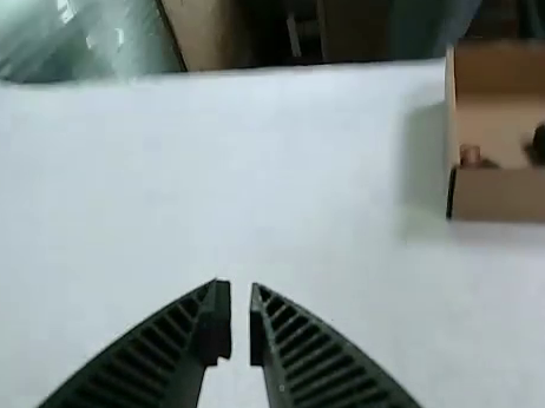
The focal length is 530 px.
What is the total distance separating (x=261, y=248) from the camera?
357mm

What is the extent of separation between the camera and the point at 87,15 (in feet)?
2.796

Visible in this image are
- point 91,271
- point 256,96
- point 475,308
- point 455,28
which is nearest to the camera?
point 475,308

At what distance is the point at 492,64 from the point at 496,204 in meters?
0.146

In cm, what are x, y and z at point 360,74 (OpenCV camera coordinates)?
(8.1, -11.9, 49.5)

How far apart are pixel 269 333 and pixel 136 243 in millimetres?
286

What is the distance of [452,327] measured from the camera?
29.8 centimetres

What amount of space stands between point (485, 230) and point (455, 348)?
0.090 m

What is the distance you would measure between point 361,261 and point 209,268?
0.099m

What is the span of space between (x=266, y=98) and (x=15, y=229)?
0.239 meters

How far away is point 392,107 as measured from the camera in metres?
0.452

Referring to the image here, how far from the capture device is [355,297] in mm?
319

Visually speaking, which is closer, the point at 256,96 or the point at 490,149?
the point at 490,149

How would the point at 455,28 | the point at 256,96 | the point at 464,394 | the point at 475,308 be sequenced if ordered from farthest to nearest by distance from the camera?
1. the point at 455,28
2. the point at 256,96
3. the point at 475,308
4. the point at 464,394

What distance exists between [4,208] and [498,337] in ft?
1.213

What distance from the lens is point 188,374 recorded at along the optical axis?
0.104 m

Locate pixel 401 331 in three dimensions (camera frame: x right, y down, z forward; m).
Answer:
(0.072, 0.071, 0.299)

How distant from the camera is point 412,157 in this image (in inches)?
15.88

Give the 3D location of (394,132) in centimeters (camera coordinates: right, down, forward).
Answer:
(9.7, -5.7, 42.7)

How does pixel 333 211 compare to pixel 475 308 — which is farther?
pixel 333 211

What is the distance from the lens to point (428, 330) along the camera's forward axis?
298mm

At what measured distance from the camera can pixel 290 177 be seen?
1.329 feet
